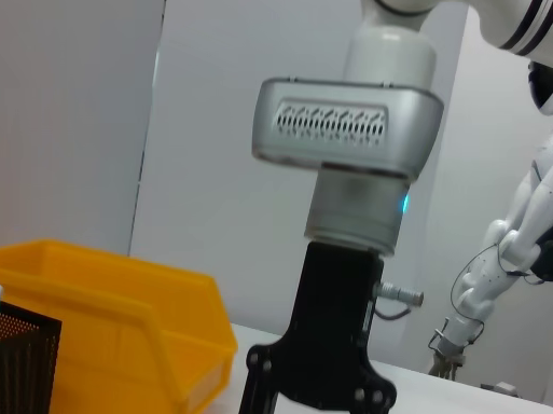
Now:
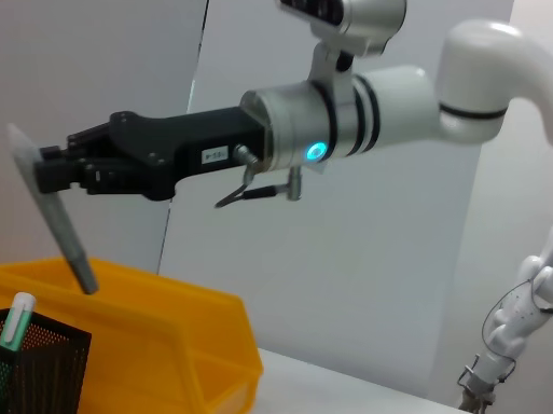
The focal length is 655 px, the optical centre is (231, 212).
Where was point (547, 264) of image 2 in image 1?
[512, 228]
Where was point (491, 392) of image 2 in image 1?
[460, 354]
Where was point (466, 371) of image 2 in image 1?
[436, 334]
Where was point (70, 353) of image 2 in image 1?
[41, 341]
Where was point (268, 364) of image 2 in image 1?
[242, 340]
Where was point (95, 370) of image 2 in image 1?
[68, 356]
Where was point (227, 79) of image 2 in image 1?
[192, 54]
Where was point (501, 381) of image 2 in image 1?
[471, 342]
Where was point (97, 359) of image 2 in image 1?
[69, 345]
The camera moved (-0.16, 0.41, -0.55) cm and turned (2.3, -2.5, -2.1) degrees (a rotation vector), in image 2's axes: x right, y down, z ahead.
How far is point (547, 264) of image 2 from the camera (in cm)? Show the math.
In image 1: (512, 228)
Lens distortion: small
Corrected for the turn = (512, 228) rotated by (-2.3, 2.5, 2.1) degrees = (546, 266)
Shift in y = 266 - 264 = 2 px, too small to triangulate
Estimated depth ~ 200.8 cm
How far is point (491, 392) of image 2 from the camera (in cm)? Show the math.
In image 1: (460, 354)
Lens distortion: small
Corrected for the turn = (460, 354) rotated by (-2.3, 2.5, 2.1) degrees = (489, 393)
Shift in x = 489 - 491 = -2 px, too small to triangulate
Estimated depth ~ 195.1 cm
